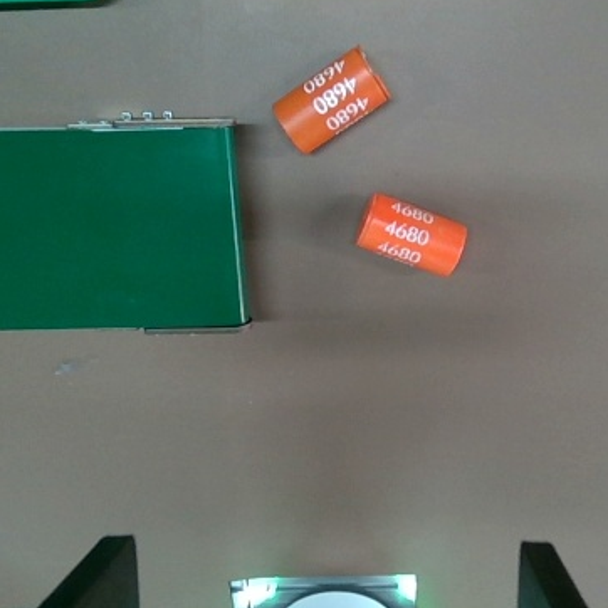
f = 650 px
the orange cylinder at x=345, y=91 width, estimated (centimetres): 4.5
the orange cylinder at x=345, y=91 maximum length (centimetres): 7.8
Euclidean the green tray at x=83, y=225–the orange cylinder at x=345, y=91 (centimetres): 21.6
viewer distance to the orange cylinder at x=345, y=91 (centimetres): 47.6
